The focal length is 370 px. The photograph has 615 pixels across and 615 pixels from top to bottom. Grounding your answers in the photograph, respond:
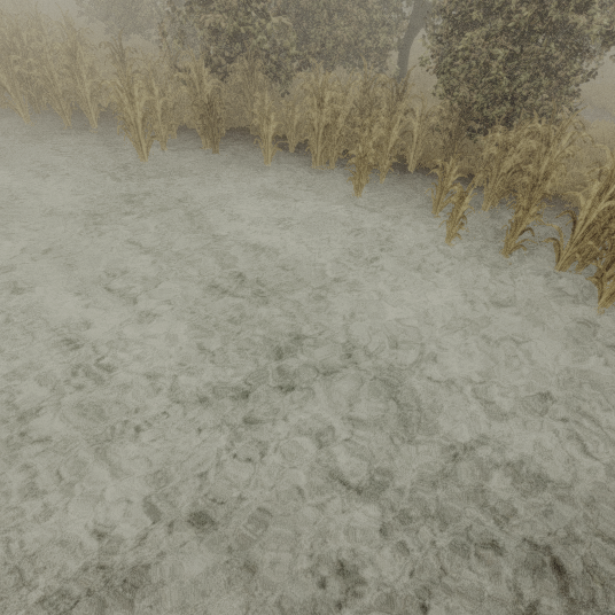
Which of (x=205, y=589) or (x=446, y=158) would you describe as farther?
(x=446, y=158)

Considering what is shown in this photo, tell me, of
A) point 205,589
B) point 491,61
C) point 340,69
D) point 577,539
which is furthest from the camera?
point 340,69

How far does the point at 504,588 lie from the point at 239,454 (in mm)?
2652

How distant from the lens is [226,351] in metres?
4.83

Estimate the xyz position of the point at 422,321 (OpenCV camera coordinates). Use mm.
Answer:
(1714, 221, 5389)

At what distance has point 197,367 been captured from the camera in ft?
15.1

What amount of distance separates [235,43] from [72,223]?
655 cm

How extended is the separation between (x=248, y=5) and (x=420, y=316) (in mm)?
8351

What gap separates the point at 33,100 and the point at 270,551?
13369 mm

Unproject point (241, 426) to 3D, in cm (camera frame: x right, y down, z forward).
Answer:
(-73, 132, 403)

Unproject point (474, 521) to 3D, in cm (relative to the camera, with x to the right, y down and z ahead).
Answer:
(159, 203, 335)

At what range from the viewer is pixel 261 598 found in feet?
9.40

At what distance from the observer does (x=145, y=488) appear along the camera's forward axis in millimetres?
3494

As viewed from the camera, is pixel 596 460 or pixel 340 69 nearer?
pixel 596 460

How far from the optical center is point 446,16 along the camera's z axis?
26.6ft

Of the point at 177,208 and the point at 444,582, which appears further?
the point at 177,208

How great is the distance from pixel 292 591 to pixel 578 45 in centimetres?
1083

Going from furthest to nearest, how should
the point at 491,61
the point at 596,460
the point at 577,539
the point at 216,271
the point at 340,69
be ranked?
the point at 340,69 > the point at 491,61 > the point at 216,271 > the point at 596,460 > the point at 577,539

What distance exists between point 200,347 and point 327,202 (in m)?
4.61

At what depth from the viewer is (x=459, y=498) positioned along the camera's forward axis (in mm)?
3501

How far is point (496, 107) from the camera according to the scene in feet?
28.1

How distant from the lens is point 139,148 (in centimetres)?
867

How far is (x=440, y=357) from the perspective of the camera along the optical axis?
4.88 m
